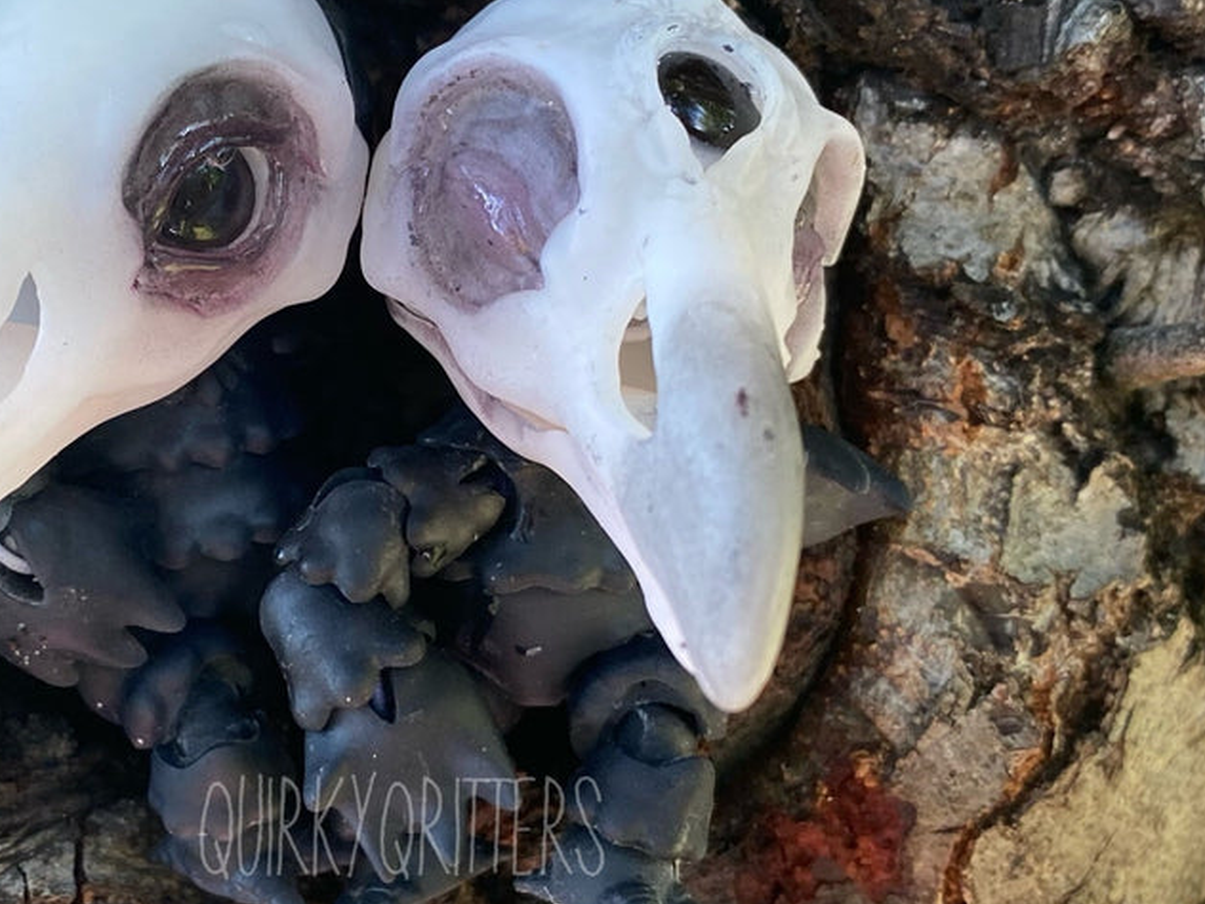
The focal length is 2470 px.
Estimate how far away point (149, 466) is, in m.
0.203
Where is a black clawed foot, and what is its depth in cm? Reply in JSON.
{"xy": [622, 893], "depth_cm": 19.5}
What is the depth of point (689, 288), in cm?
17.1
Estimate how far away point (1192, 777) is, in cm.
21.5
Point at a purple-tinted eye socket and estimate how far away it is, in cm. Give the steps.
Location: (218, 184)
Edge pixels: (182, 300), (254, 71)
Span in pixels = sqrt((254 - 182)^2 + (300 - 71)^2) = 240 px
Actual span: about 1.8 cm
Distance = focal length * actual span / span in pixels = 2470 * 1.8 / 240 = 18.5 cm
